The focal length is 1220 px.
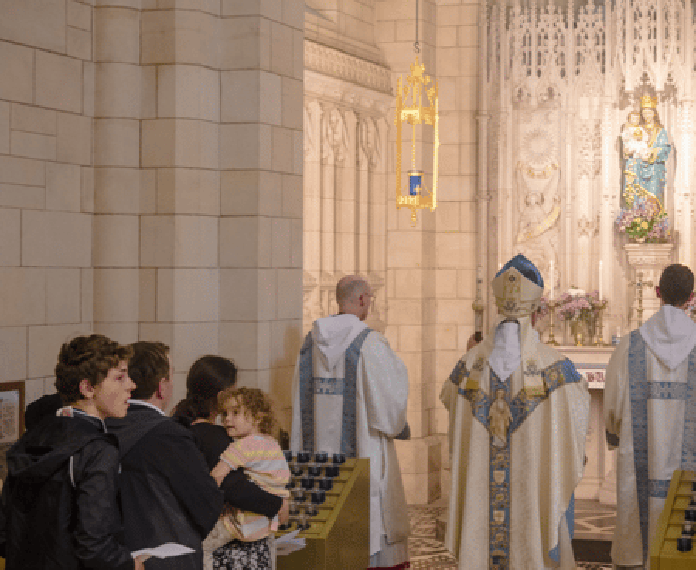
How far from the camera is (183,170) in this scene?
21.8 feet

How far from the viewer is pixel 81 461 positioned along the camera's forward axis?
3.53 meters

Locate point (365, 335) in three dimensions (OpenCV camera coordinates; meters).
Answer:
(0.09, 0.27, 6.35)

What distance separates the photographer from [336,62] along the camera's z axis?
1035 cm

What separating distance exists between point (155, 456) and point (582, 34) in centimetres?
850

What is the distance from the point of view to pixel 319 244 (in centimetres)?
1038

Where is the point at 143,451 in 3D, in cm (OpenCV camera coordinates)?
(-64, 52, 382)

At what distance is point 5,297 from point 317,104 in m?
4.78

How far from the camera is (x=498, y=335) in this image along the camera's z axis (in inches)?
226

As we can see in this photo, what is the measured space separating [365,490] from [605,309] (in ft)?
19.2

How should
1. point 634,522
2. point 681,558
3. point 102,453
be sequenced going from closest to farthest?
point 102,453
point 681,558
point 634,522

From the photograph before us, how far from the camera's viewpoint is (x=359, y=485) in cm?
578

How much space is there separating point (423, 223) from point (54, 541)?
810 cm

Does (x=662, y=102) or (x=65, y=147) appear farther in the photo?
(x=662, y=102)

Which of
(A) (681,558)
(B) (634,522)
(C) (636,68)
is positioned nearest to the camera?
(A) (681,558)

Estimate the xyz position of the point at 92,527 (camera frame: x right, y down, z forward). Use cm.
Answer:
(-73, 69, 350)

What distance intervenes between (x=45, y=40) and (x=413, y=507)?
5.86 metres

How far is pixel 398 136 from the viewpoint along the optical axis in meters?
10.4

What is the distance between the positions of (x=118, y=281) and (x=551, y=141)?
5.85 m

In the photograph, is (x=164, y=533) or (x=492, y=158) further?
(x=492, y=158)

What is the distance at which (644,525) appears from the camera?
600 cm

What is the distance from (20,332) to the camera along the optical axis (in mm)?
6019
